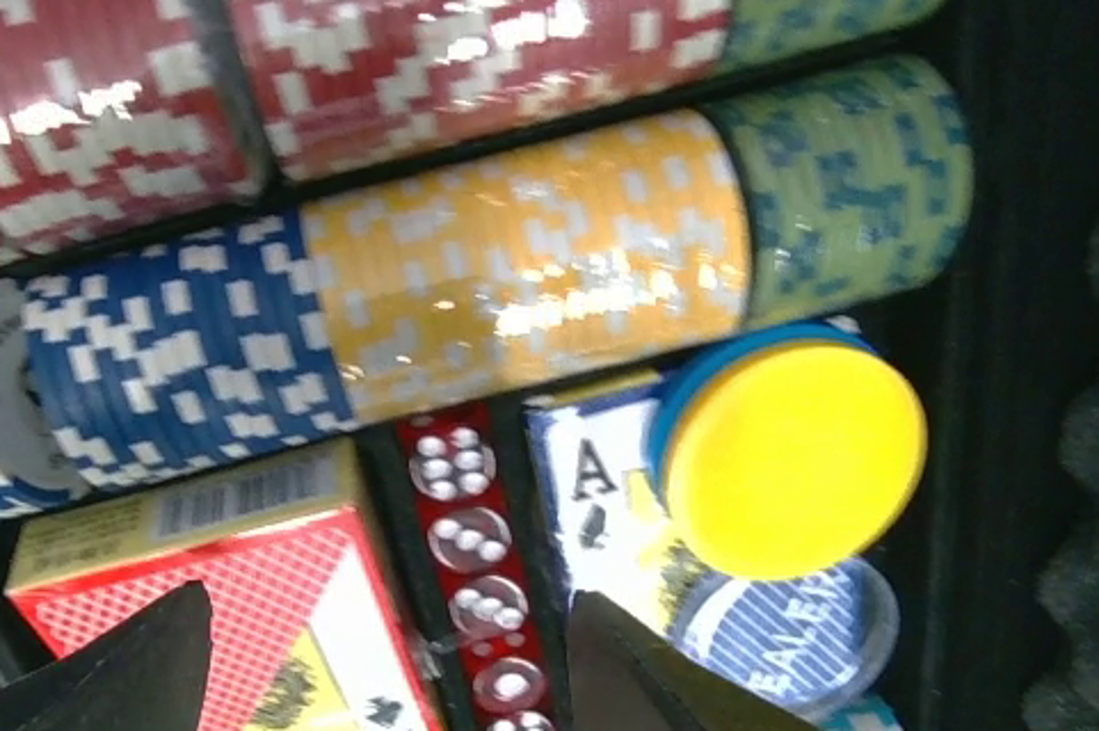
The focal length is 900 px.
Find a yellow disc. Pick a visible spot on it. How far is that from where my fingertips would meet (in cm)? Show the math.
Where the fingertips would meet: pixel (388, 612), depth ≈ 14.9 cm
Yellow disc: pixel (798, 453), depth ≈ 16.8 cm
Forward = object depth - fingertip depth = 16.8 - 14.9 = 1.9 cm
Right of the fingertips ≈ 7.6 cm
Down from the fingertips ≈ -2.7 cm
Total distance = √(forward² + right² + down²) = √(1.9² + 7.6² + (-2.7)²) = 8.3 cm
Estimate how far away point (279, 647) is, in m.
0.179
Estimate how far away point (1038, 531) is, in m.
0.176
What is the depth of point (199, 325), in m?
0.140
